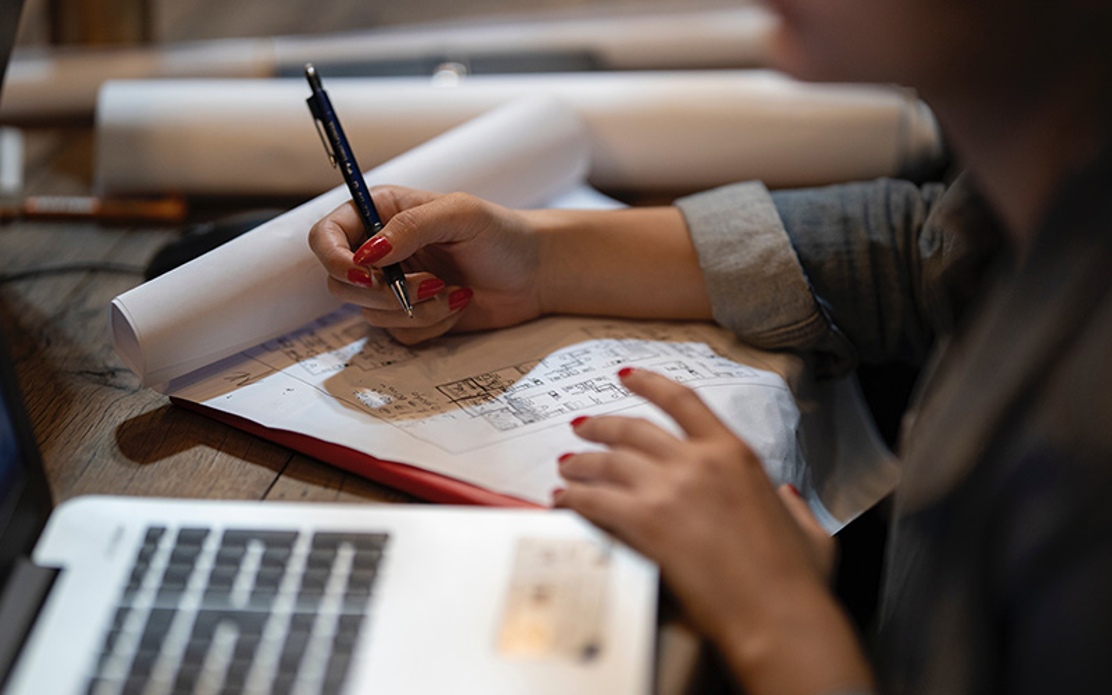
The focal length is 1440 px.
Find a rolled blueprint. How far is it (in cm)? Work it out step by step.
Pixel: (610, 113)
Endpoints: (96, 134), (930, 127)
Size in pixels = √((930 − 96)² + (134 − 127)²) = 834 px
Physical size ≈ 54.9 cm
Distance from the camera = focal length × physical size ÷ size in pixels = 1440 × 54.9 ÷ 834 = 94.8 cm
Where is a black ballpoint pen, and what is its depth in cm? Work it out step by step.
Pixel: (352, 177)
Endpoints: (305, 68), (410, 316)
Size in pixels = √((410 − 305)² + (316 − 68)²) = 269 px
Physical size ≈ 14.1 cm
Distance from the camera = focal length × physical size ÷ size in pixels = 1440 × 14.1 ÷ 269 = 75.5 cm
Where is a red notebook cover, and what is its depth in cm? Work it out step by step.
Pixel: (370, 463)
Endpoints: (170, 399), (537, 508)
Size in pixels = √((537 − 170)² + (508 − 399)²) = 383 px
Physical size ≈ 17.4 cm
Distance from the camera = focal length × physical size ÷ size in pixels = 1440 × 17.4 ÷ 383 = 65.4 cm
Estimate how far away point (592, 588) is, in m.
0.575
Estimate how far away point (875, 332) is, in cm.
78.7
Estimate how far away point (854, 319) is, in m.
0.782
